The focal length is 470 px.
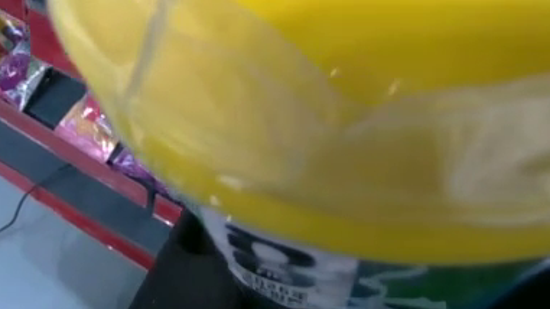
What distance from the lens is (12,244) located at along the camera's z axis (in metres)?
1.20

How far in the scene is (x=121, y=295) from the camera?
1.14 m

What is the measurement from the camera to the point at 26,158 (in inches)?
47.41

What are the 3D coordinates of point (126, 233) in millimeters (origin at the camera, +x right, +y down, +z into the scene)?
(-341, 181, 1123)

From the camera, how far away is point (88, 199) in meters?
1.16

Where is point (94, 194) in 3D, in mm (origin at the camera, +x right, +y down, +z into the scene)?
(-429, 94, 1165)

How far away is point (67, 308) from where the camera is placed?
1.13m

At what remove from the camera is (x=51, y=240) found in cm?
119.2

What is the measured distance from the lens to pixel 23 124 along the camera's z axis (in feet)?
2.72

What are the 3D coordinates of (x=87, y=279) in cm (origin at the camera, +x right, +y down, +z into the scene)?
(-43.8, 29.2, 115.3)

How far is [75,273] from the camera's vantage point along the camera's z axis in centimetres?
115.9

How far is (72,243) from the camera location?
118.5 centimetres
